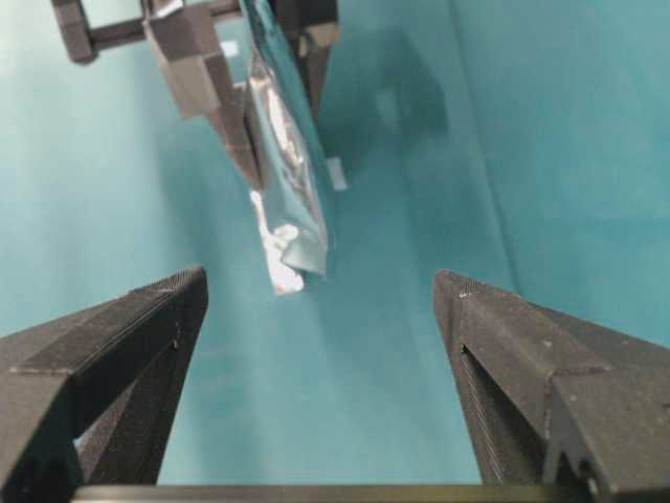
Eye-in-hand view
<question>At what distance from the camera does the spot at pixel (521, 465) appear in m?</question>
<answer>0.116</answer>
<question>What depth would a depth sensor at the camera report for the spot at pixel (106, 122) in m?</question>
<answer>0.364</answer>
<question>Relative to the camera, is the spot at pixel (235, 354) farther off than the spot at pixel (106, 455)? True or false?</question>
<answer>True</answer>
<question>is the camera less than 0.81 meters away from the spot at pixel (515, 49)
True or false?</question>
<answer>True</answer>
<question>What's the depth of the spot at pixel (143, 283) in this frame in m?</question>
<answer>0.359</answer>
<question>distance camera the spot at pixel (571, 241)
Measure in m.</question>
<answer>0.382</answer>
